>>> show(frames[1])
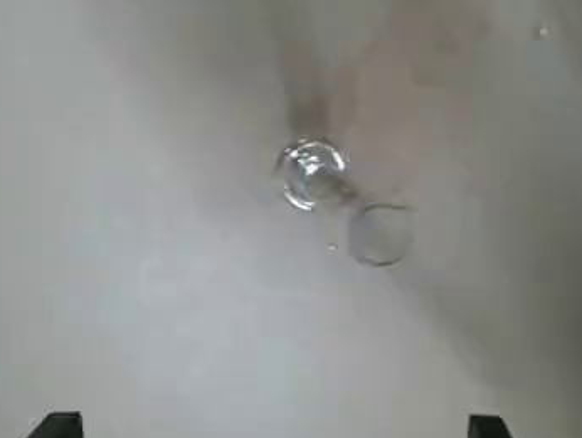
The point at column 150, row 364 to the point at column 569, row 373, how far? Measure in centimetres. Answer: ~37.9 cm
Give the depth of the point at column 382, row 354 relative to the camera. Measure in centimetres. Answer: ~57.3 cm
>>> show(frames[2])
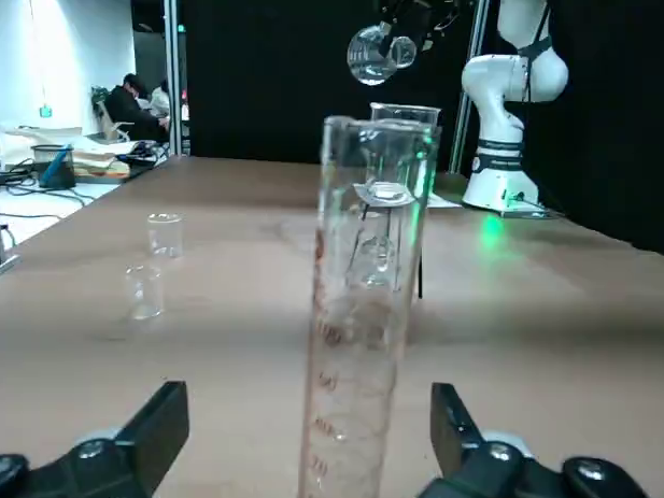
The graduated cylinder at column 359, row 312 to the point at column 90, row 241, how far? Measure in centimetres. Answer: ~67.0 cm
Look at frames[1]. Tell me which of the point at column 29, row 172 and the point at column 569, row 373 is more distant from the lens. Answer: the point at column 569, row 373
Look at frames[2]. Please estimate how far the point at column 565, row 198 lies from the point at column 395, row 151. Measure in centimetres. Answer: ~119.5 cm
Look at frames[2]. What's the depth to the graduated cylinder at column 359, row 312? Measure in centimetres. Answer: ~14.8 cm
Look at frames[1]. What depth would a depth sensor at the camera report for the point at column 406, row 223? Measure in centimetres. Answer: ~55.3 cm
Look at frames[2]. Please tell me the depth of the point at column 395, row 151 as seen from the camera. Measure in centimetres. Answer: ~12.9 cm
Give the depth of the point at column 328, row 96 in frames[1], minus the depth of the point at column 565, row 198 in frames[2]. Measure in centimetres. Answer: -61.5 cm
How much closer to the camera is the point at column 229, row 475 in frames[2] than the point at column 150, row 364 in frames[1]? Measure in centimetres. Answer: 27.3 cm
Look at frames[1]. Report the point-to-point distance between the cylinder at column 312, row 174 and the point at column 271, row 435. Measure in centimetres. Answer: ~23.3 cm
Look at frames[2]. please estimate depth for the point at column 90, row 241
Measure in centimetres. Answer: ~68.1 cm
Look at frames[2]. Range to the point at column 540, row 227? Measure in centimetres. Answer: ~99.9 cm
